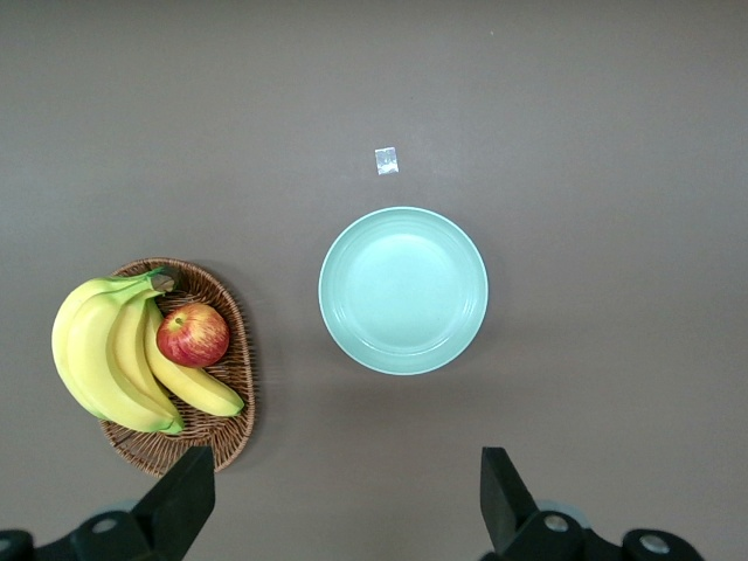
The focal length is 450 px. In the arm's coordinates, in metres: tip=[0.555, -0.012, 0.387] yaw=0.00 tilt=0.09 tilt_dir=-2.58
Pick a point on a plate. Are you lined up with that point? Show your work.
Plate: at (403, 281)
Going straight down, the gripper lands at: (393, 293)
Gap right in the picture ~ 0.013 m
Gap up in the picture ~ 0.015 m
Picture right, in the arm's axes = (cos(yaw), sin(yaw)) = (cos(0.00), sin(0.00)) = (1.000, 0.000)
Picture up, in the arm's axes = (-sin(yaw), cos(yaw)) = (0.000, 1.000)
Move = gap right * picture right + gap up * picture up = 0.013 * (1.000, 0.000) + 0.015 * (0.000, 1.000) = (0.013, 0.015) m
Target = tip + move = (0.555, -0.012) + (0.013, 0.015) = (0.568, 0.003) m
Distance to move = sqrt(0.013**2 + 0.015**2) = 0.01985 m
Lined up (within 0.02 m)? 0.01985 < 0.02, so yes
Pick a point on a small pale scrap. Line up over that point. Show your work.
Small pale scrap: at (386, 154)
Going straight down, the gripper lands at: (393, 293)
Gap right in the picture ~ -0.005 m
Gap up in the picture ~ 0.165 m
Picture right, in the arm's axes = (cos(yaw), sin(yaw)) = (cos(0.00), sin(0.00)) = (1.000, 0.000)
Picture up, in the arm's axes = (-sin(yaw), cos(yaw)) = (0.000, 1.000)
Move = gap right * picture right + gap up * picture up = -0.005 * (1.000, 0.000) + 0.165 * (0.000, 1.000) = (-0.005, 0.165) m
Target = tip + move = (0.555, -0.012) + (-0.005, 0.165) = (0.550, 0.153) m
Distance to move = sqrt((-0.005)**2 + 0.165**2) = 0.165 m
Already lined up (within 0.02 m)? 0.165 >= 0.02, so no
